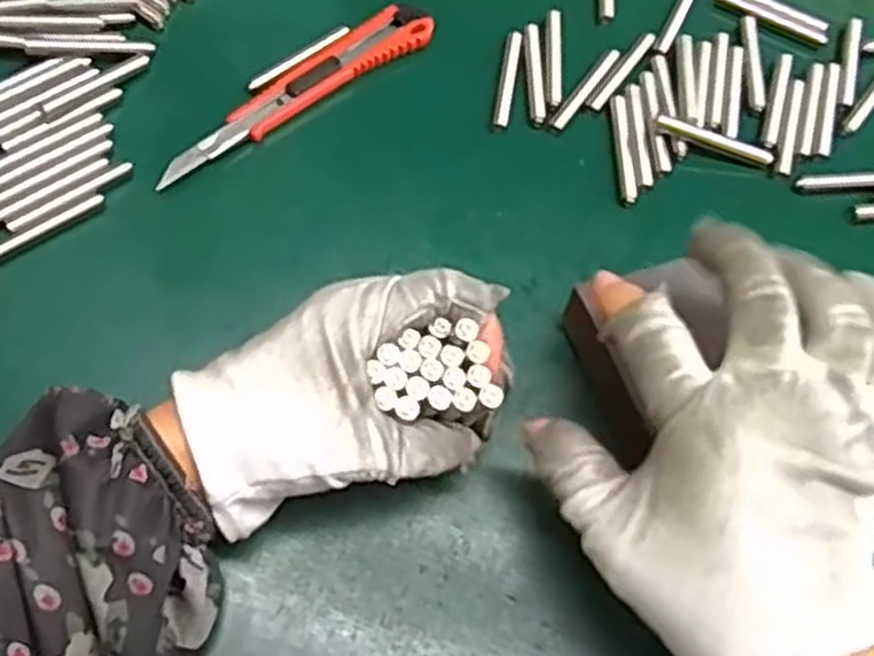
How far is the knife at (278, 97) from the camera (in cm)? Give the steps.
Edges: (164, 171), (431, 17)
Actual size parallel to the image plane ≈ 14.4 cm
Size in pixels = √((431 - 164)² + (171 - 17)²) = 308 px
Focal length ≈ 900 px
Distance from the camera = focal length × actual size / size in pixels = 900 × 14.4 / 308 = 42.1 cm
